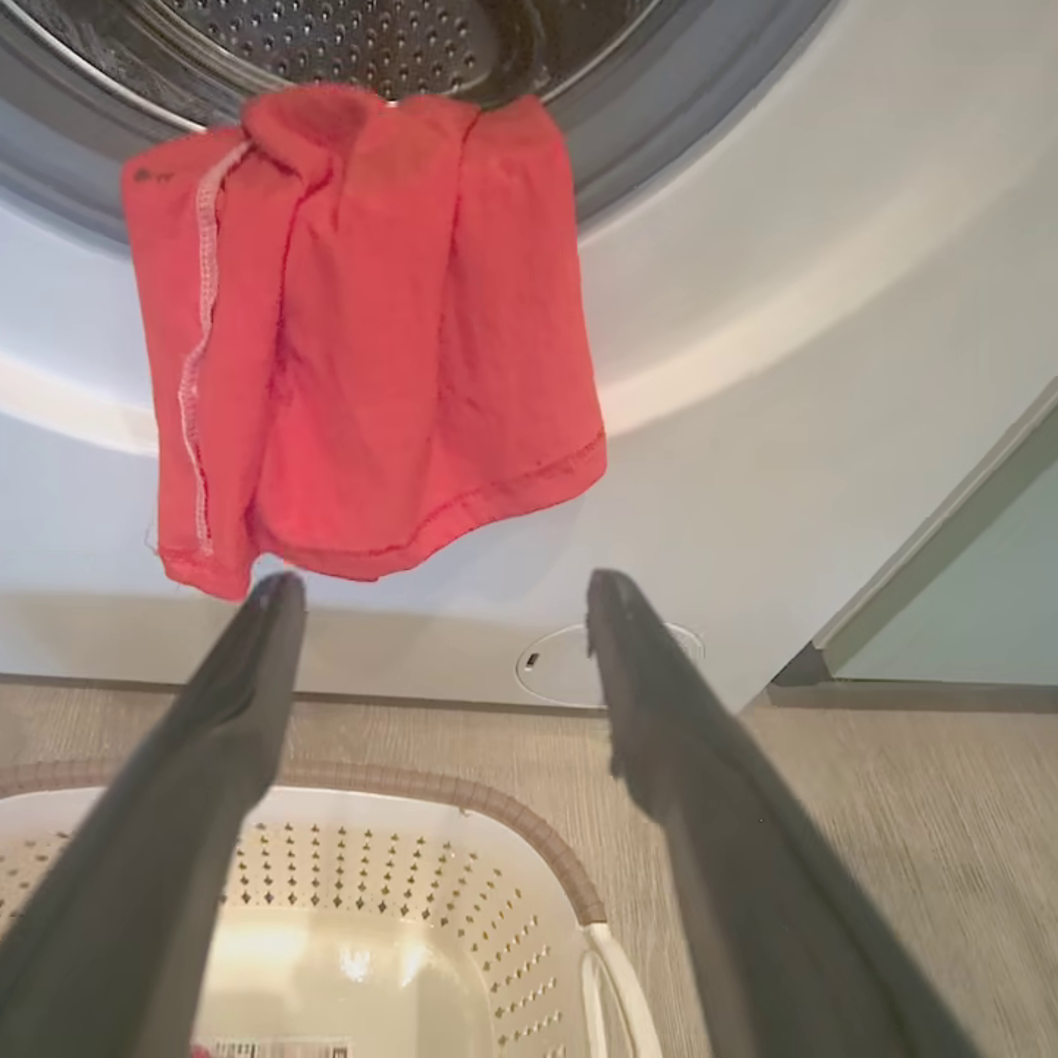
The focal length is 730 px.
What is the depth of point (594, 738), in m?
0.50
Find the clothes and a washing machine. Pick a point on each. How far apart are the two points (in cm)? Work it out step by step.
Clothes: at (369, 338), depth ≈ 24.3 cm
Washing machine: at (853, 369), depth ≈ 26.7 cm
Offset in the image plane ≈ 17.5 cm
Depth offset = 26.7 - 24.3 = 2.4 cm
Straight-line distance = sqrt(offset in the image plane^2 + depth offset^2) = sqrt(17.5^2 + 2.4^2) = 17.7 cm
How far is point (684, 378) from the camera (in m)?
0.28
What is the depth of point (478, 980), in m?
0.37
